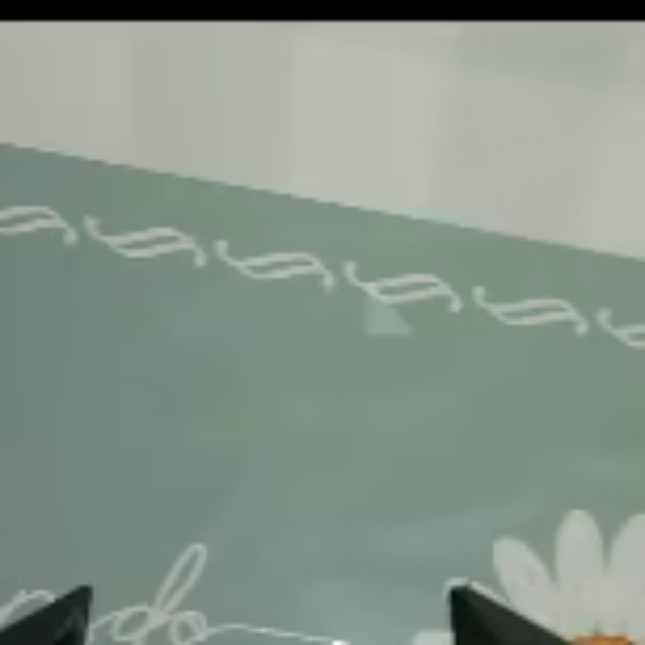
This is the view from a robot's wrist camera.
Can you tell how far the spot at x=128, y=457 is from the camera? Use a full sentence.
The photo places the spot at x=128, y=457 at a depth of 0.282 m.

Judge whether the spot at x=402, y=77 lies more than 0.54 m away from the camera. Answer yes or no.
no

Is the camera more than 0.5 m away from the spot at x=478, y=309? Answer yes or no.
no

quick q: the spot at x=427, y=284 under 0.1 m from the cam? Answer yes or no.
no

